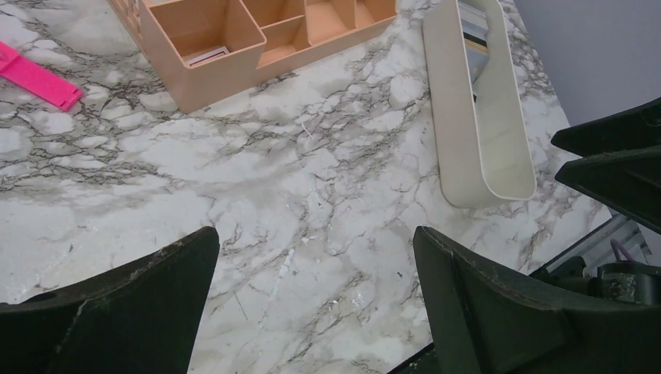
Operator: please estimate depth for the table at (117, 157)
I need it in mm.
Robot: around 322 mm
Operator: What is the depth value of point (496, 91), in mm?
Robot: around 519 mm
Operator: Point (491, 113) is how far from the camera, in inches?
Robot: around 20.6 in
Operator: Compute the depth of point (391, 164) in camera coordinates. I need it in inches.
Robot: around 18.1 in
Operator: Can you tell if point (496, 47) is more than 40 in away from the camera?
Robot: no
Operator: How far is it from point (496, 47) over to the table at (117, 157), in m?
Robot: around 0.543 m
